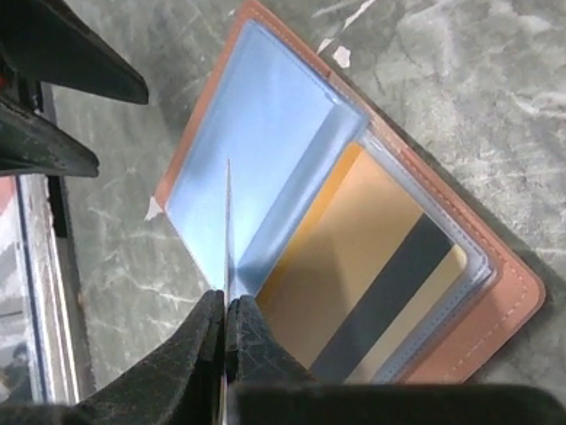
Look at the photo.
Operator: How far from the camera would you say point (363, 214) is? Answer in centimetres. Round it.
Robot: 17 cm
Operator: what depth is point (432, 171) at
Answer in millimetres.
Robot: 165 mm
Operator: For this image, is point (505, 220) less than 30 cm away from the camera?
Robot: Yes
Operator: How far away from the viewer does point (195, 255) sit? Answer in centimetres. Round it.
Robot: 24 cm
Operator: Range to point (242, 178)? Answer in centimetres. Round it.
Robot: 22 cm
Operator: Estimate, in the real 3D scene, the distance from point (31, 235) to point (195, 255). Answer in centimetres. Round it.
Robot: 27 cm
